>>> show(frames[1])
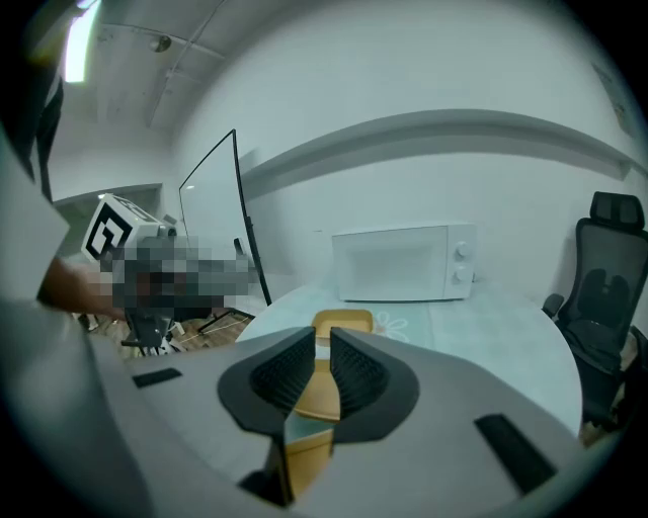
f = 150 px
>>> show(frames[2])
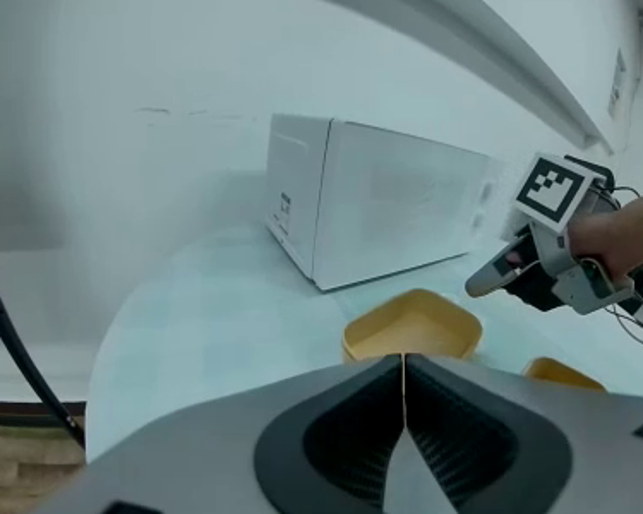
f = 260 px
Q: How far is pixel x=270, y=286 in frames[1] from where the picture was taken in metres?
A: About 1.382 meters
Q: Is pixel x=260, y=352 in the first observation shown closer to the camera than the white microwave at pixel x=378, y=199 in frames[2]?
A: Yep
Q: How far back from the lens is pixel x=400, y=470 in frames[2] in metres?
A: About 0.187 meters
